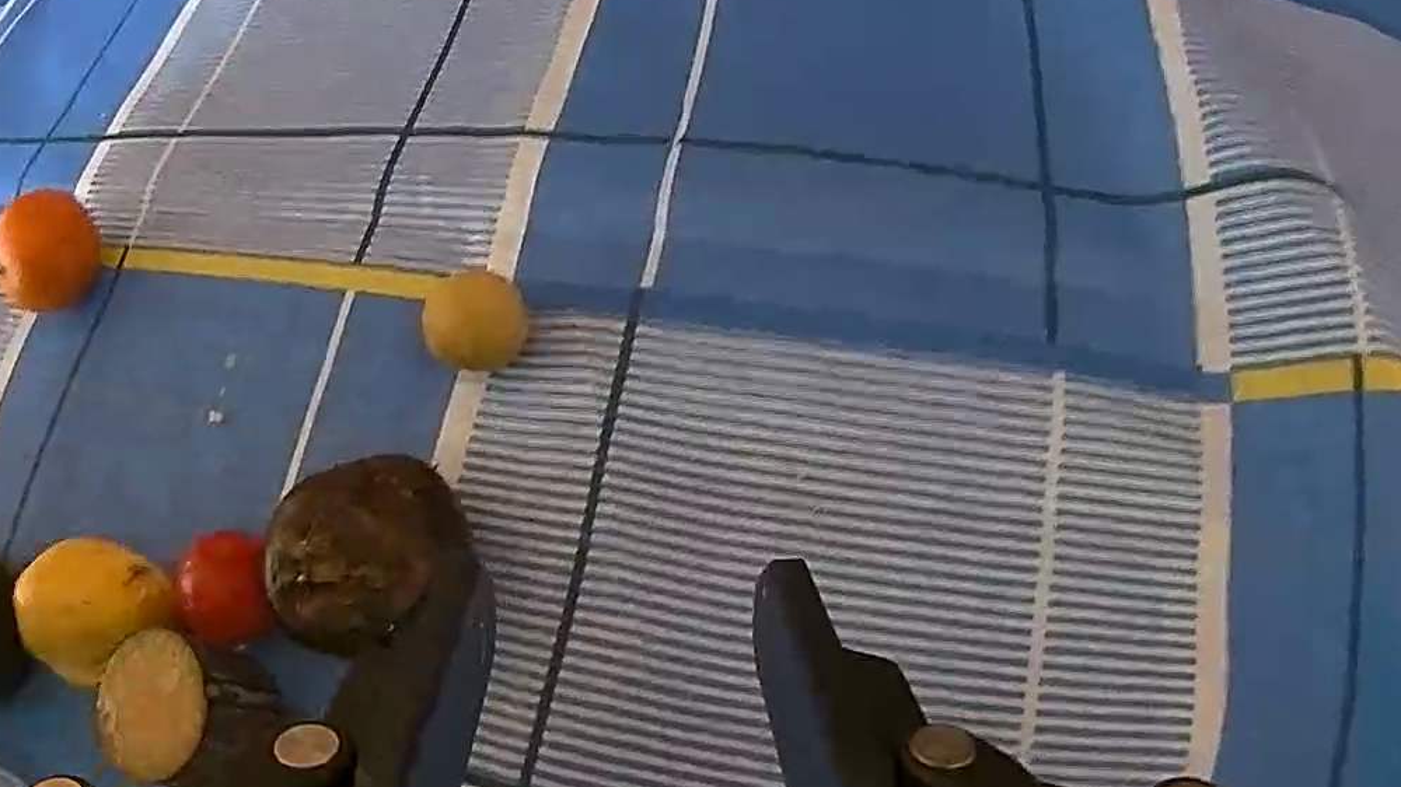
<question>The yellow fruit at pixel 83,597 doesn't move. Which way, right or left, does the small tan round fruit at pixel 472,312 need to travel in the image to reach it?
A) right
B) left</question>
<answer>B</answer>
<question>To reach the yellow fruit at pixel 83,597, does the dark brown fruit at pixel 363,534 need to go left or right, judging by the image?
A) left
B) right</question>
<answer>A</answer>
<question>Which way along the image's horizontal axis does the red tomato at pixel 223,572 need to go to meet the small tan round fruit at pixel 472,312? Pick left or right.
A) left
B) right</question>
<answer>B</answer>
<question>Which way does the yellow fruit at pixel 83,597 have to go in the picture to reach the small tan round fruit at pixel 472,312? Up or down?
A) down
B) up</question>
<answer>B</answer>
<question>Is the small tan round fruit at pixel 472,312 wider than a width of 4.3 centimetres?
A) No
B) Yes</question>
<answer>A</answer>
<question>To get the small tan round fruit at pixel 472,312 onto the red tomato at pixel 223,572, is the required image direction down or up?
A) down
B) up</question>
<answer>A</answer>
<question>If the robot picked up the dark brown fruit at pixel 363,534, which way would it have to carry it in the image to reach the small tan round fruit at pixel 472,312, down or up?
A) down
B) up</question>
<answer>B</answer>
